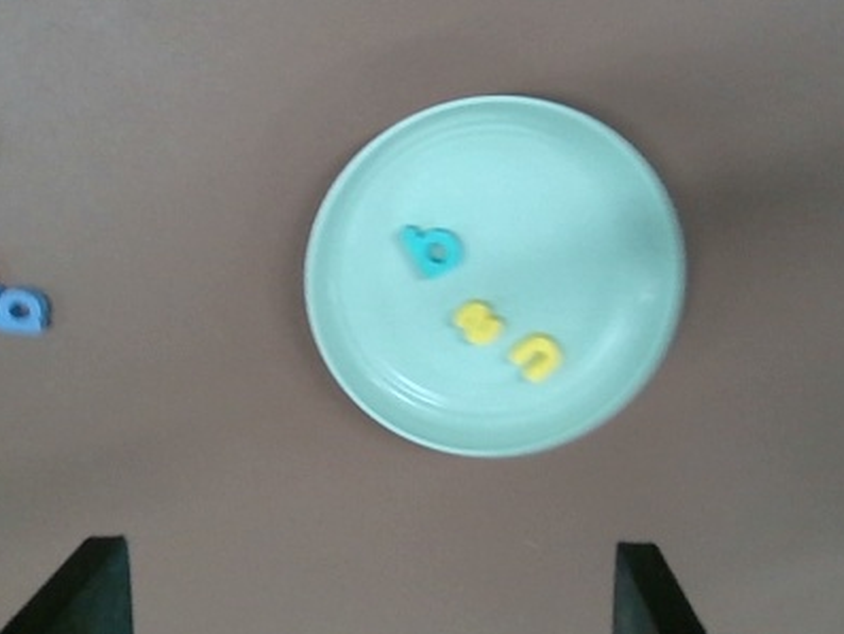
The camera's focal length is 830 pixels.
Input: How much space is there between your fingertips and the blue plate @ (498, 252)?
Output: about 0.298 m
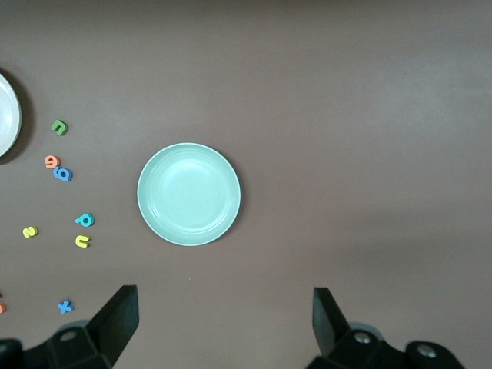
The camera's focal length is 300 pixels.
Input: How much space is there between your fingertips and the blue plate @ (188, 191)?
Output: about 0.438 m
